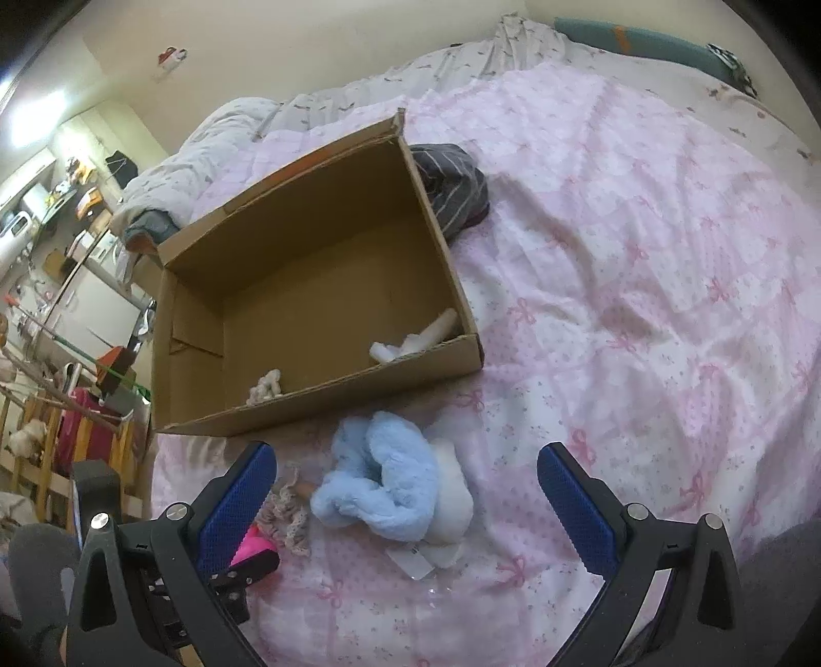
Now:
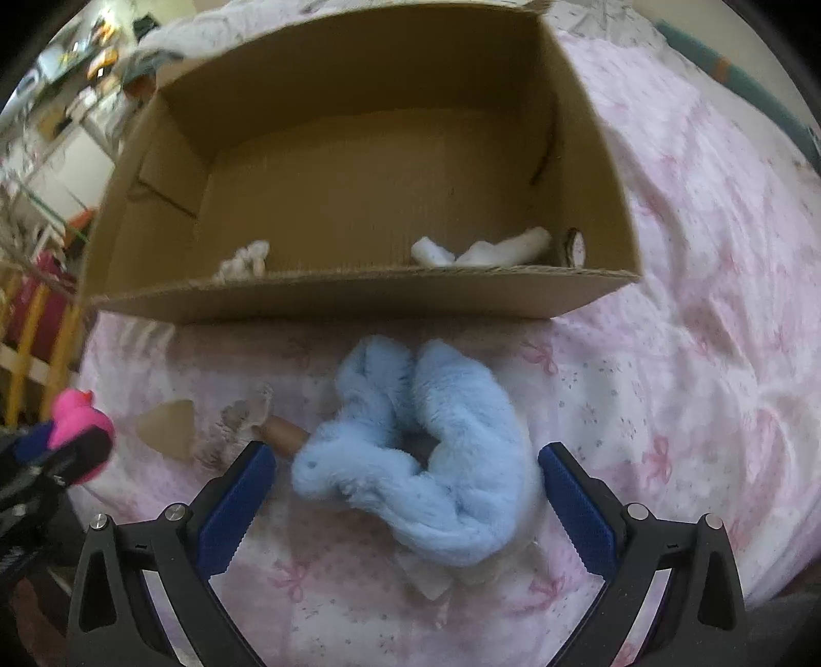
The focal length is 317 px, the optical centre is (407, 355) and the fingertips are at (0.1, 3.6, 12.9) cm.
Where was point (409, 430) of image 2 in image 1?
[375, 467]
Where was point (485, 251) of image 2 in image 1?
[413, 341]
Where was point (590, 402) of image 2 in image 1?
[509, 422]
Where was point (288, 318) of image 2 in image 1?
[302, 418]
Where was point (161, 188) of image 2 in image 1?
[191, 341]
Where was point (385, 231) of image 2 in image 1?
[353, 342]
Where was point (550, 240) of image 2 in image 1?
[456, 316]
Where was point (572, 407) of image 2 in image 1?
[496, 430]
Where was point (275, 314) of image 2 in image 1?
[292, 417]
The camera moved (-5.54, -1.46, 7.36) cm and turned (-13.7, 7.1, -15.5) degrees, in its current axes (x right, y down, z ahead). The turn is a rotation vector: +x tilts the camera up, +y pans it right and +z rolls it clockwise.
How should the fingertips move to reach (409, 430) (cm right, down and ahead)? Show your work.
In image 1: (375, 467)
Lens distortion: small
With the camera's turn undone = (375, 467) rotated by (13.7, -7.1, 15.5) degrees = (319, 372)
Parallax in x = 319 - 409 = -90 px
Pixels from centre = 319 - 407 = -88 px
Depth = (focal length * move right - pixels from centre * move ahead) / parallax = (317 * (-5.54) - (-88) * 7.36) / (-90) = (-1756.18 - (-647.68)) / (-90) = -1108.5 / (-90) = 12.3 cm
Right of the camera = (x - centre x) * depth / focal length = (409 - 407) * 12.3 / 317 = 0.1 cm
Down from the camera = (y - centre y) * depth / focal length = (430 - 355) * 12.3 / 317 = 2.9 cm
Offset = (right, down, depth) - fingertips = (0.1, 2.9, 12.3) - (0.1, 3.6, 12.9) = (0.0, -0.7, -0.6) cm
Between the fingers? yes
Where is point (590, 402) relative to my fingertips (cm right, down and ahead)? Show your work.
In image 1: (509, 422)
Lens distortion: too large to triangulate
Depth by eye ~ 13.6 cm
Right of the camera ~ 9.0 cm
Down from the camera ~ 2.3 cm
Offset = (right, down, depth) - fingertips = (9.0, 2.3, 13.6) - (0.1, 3.6, 12.9) = (8.9, -1.3, 0.7) cm
Between the fingers? no
